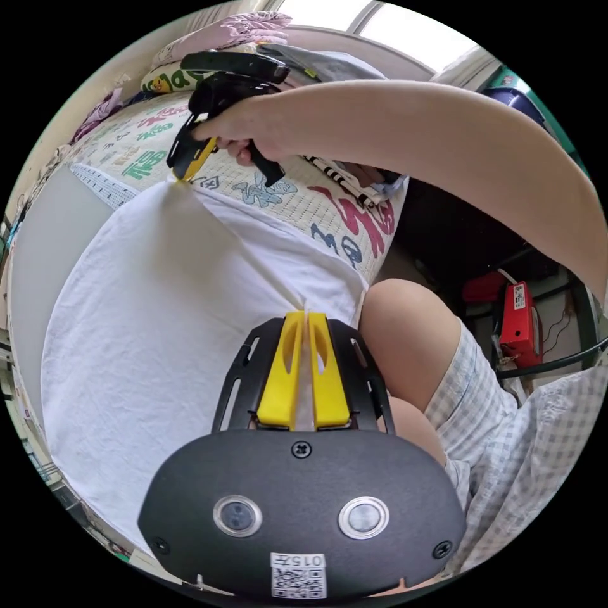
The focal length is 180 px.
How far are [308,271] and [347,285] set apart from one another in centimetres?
5.5

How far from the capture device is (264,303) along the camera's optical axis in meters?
0.19

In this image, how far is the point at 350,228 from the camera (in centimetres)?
26.3

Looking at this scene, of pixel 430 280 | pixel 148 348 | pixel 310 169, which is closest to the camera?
pixel 148 348

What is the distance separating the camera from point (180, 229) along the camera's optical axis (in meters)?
0.18

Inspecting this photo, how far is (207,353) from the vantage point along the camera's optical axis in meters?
0.16

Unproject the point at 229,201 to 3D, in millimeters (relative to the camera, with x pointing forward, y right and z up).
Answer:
(216, -111, 156)

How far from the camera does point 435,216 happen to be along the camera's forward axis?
689mm

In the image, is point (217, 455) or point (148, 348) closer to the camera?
point (217, 455)

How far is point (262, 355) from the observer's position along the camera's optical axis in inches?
3.39

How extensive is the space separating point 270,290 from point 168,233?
159 millimetres

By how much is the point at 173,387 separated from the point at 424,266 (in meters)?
1.43

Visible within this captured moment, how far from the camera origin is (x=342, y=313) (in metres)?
0.21

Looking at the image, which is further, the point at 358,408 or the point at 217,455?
the point at 358,408

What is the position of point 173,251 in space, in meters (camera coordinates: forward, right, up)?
(0.175, -0.162, 0.072)

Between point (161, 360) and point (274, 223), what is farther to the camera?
point (274, 223)

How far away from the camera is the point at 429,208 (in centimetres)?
67.4

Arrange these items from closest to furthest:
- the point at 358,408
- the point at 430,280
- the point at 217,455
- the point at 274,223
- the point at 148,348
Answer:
the point at 217,455 < the point at 358,408 < the point at 148,348 < the point at 274,223 < the point at 430,280

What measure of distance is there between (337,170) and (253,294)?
1.005 ft

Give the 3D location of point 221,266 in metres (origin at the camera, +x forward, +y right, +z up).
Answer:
(0.190, -0.098, 0.050)

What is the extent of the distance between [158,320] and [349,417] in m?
0.20

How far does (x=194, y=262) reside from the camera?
0.593 feet
